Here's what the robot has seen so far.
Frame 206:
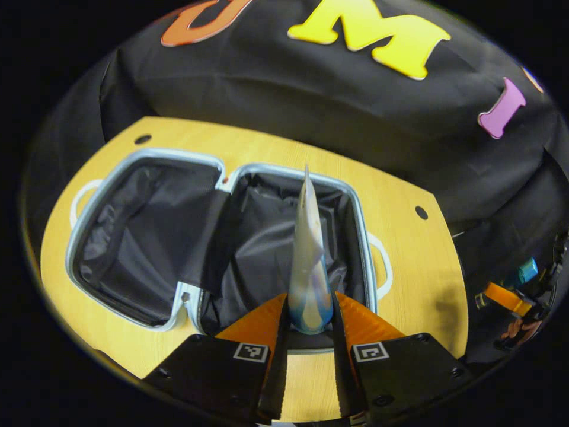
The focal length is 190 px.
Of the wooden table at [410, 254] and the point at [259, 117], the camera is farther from the point at [259, 117].
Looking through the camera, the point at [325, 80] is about 31.5 cm away.
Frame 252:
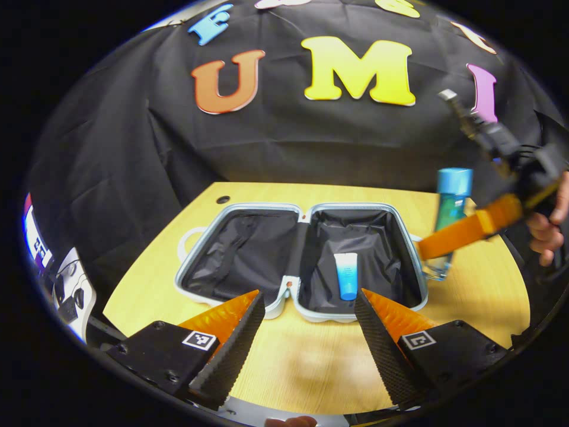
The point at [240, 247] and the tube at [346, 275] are 22.8 cm apart.
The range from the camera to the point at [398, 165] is 51.8 cm.
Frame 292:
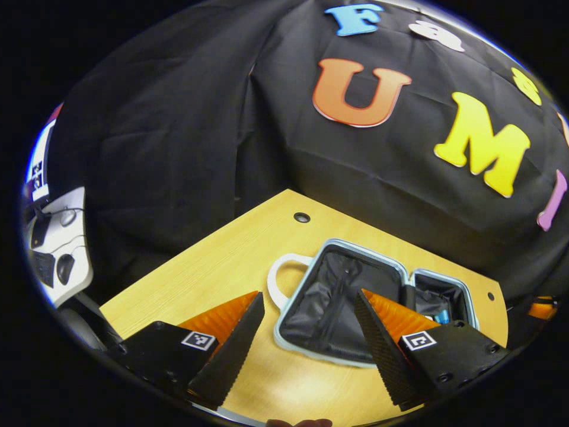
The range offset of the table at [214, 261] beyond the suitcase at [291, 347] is 17.1 cm.
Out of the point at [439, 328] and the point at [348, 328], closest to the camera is the point at [439, 328].
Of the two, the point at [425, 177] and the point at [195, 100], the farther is the point at [195, 100].
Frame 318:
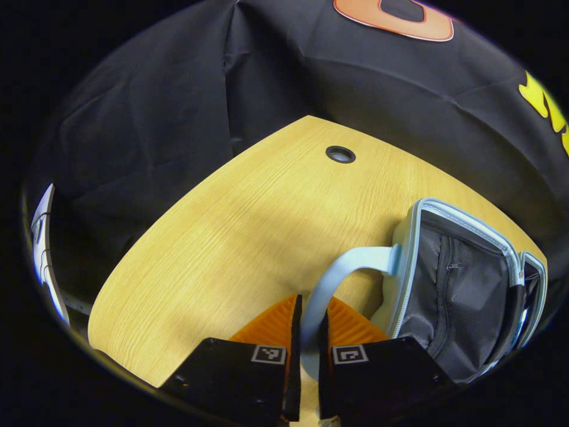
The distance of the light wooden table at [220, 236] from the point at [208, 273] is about 4.5 cm.
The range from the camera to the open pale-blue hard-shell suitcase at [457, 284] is 11.8 cm.
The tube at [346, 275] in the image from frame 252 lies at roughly 32.3 cm from the camera.
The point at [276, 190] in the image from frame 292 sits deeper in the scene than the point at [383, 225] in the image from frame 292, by 15.6 cm.
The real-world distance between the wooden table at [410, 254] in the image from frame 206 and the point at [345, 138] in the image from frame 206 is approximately 37.3 cm.
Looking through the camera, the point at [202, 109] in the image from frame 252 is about 56.5 cm away.
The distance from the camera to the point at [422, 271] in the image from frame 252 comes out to 24.9 cm.
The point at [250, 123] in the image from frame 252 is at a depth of 56.9 cm.
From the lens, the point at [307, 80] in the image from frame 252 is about 42.6 cm away.
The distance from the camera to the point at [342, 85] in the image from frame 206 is 31.7 cm.
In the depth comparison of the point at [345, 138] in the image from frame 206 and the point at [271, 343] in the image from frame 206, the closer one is the point at [271, 343] in the image from frame 206.
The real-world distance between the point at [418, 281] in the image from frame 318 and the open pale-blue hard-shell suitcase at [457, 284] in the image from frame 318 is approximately 5.6 cm.
